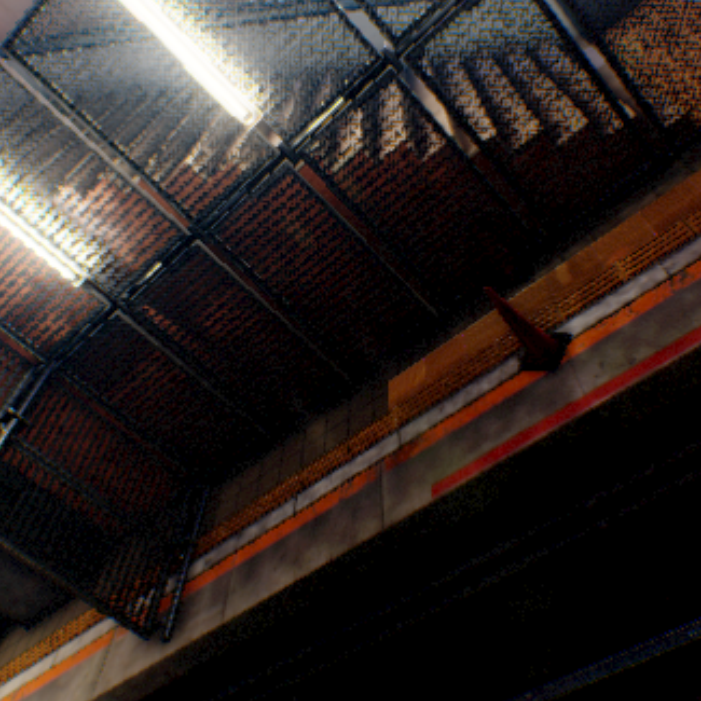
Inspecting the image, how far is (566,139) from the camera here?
646 cm

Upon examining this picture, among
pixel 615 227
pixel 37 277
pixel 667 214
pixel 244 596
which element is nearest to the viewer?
pixel 667 214

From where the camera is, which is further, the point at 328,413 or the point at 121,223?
the point at 328,413

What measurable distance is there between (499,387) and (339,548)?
1991 millimetres

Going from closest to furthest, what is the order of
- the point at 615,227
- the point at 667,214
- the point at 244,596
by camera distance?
the point at 667,214, the point at 615,227, the point at 244,596

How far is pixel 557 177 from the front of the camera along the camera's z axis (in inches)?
263

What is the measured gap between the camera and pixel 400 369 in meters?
7.50

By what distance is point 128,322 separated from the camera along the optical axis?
741cm

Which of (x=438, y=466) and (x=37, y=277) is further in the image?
(x=37, y=277)

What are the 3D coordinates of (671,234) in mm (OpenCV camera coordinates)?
(2680, -994, 5771)

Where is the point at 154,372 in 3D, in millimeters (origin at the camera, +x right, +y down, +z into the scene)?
(-2235, 217, 7838)

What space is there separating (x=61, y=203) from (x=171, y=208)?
41.9 inches

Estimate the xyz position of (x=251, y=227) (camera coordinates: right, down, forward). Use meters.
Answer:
(-1.04, -1.30, 7.06)

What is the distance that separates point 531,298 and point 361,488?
94.9 inches

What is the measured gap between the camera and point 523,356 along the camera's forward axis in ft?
20.0

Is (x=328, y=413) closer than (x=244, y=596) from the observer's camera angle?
No

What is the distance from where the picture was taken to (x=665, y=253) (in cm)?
568

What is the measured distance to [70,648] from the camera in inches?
344

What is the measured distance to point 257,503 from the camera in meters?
7.75

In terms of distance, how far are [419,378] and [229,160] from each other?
287cm

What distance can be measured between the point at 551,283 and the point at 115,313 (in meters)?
4.52

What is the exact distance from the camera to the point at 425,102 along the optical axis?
7.91m

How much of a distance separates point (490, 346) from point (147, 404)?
14.1ft
